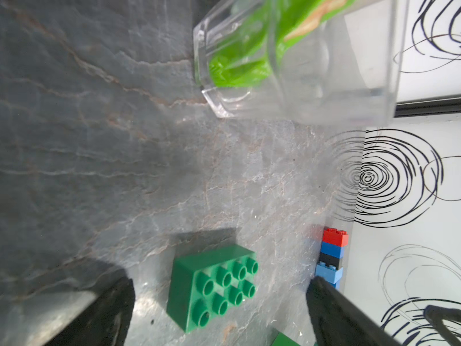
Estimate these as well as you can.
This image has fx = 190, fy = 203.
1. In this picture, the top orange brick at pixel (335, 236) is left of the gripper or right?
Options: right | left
right
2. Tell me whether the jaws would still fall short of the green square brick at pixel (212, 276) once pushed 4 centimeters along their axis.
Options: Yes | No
No
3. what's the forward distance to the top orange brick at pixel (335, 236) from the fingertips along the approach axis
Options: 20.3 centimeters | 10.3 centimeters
20.3 centimeters
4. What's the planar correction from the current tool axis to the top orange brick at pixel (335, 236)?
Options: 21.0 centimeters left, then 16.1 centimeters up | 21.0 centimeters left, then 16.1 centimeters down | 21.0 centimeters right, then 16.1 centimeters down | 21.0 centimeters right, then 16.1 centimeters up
21.0 centimeters right, then 16.1 centimeters down
